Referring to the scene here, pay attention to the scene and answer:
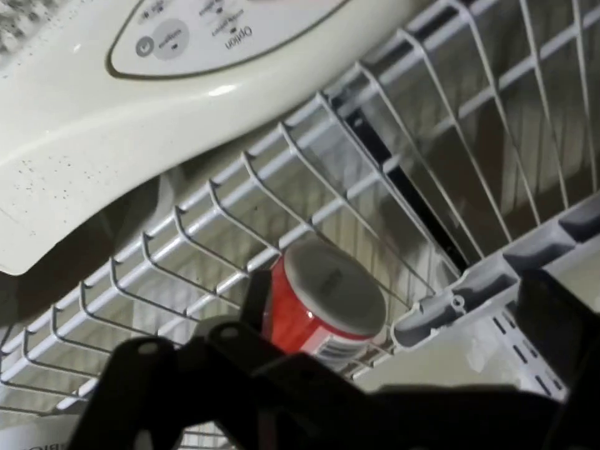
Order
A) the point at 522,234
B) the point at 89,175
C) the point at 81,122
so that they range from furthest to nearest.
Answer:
the point at 89,175, the point at 81,122, the point at 522,234

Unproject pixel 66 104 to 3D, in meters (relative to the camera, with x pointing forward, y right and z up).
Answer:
(0.427, -0.213, 0.110)

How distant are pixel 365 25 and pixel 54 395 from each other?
1.171ft

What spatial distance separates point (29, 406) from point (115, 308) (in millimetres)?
113

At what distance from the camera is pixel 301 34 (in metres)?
0.368

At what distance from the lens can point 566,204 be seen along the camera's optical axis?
362mm

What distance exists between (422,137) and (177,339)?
0.204m

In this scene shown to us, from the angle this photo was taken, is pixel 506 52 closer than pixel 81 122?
Yes

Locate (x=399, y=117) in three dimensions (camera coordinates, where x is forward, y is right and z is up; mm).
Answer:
(235, 51, 55)

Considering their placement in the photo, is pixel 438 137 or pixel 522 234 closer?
pixel 438 137

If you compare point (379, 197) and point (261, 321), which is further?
point (379, 197)

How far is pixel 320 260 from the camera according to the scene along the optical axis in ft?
0.802

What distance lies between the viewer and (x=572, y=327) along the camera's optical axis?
0.126m

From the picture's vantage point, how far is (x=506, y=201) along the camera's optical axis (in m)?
0.329

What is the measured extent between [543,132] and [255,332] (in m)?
0.253

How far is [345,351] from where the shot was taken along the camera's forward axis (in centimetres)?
22.7

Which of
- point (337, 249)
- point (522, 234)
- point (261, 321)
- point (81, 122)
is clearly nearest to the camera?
point (261, 321)

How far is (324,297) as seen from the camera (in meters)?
0.224

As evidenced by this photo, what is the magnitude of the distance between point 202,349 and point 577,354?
0.101 m

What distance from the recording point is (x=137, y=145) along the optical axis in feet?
1.444

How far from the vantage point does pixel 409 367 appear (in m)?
0.466

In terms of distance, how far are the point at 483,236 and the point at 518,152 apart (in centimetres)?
8.5

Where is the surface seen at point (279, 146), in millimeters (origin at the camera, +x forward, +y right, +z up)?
(237, -10, 40)
